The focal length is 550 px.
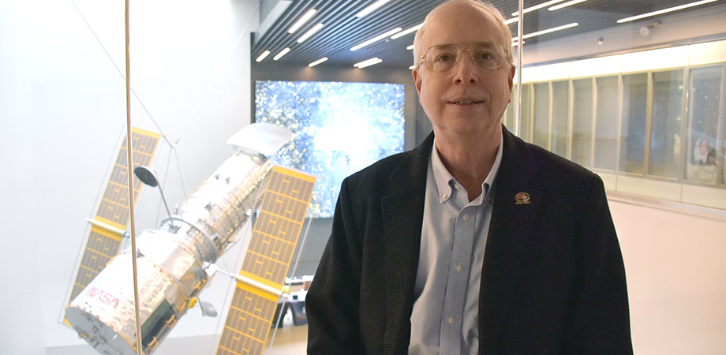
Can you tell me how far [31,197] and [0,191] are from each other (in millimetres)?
132

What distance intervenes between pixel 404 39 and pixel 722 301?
7.18 feet

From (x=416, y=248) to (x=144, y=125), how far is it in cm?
193

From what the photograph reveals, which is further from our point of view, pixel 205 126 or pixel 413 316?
pixel 205 126

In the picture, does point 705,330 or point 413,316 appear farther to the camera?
point 705,330

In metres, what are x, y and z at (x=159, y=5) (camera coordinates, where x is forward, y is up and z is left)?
(2.71, 0.85, 1.00)

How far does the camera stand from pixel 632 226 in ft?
10.6

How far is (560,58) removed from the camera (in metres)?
3.39

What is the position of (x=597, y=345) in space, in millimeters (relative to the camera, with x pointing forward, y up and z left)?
(1191, -364, -507)

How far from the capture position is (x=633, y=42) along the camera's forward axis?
318 centimetres

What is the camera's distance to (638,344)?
327 cm

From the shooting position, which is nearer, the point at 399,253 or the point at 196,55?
the point at 399,253

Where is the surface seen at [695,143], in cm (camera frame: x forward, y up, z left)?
(294, 18, -177)

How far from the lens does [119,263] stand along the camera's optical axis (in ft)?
8.82

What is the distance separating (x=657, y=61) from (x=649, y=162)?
22.3 inches

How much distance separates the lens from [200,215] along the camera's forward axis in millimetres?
2668

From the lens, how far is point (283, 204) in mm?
2768

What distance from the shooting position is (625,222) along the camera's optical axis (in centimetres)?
326

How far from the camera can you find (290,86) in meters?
2.78

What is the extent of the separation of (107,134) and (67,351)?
42.1 inches

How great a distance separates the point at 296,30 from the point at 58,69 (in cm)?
117
